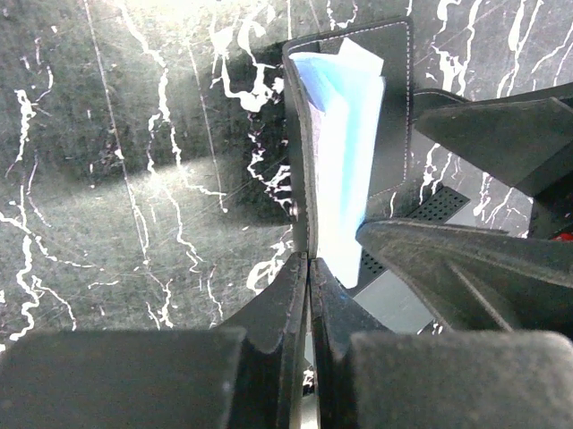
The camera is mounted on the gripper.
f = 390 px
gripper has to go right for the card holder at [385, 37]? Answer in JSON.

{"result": true}

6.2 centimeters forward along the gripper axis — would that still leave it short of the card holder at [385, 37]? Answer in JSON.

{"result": true}

